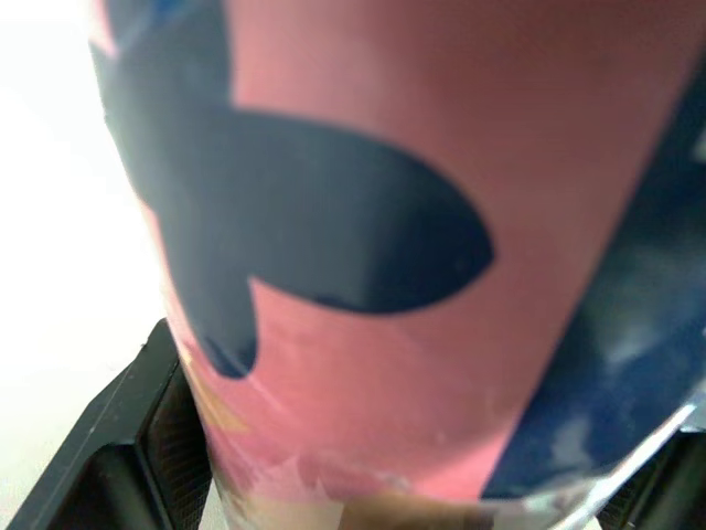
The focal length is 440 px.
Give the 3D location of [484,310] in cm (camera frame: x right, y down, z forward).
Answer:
(1.4, 0.5, 4.5)

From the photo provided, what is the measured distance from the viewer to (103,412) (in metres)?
0.062

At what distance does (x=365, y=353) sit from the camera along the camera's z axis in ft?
0.161

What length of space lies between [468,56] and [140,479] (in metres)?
0.066

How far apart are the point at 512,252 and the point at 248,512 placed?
5.7 centimetres

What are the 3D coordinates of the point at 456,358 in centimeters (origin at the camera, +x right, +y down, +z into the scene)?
(1.1, 1.0, 4.8)

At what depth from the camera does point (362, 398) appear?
2.05 inches

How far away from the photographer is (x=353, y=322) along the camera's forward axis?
0.157 ft

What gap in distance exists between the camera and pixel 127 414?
2.38 inches

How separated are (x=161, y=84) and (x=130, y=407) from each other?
44 millimetres

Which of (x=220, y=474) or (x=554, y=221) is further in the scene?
(x=220, y=474)

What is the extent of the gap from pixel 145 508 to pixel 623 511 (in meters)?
0.073

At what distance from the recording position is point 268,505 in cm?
6.4

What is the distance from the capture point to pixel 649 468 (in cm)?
6.1

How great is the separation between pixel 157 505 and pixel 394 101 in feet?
0.213

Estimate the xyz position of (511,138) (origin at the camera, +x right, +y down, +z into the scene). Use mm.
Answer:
(14, -11, 38)

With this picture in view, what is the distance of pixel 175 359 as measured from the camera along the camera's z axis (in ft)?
0.223

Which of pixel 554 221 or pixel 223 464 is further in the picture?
pixel 223 464

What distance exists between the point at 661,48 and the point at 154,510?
0.082 metres

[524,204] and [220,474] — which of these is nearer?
[524,204]

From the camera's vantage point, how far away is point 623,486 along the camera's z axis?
0.064 metres
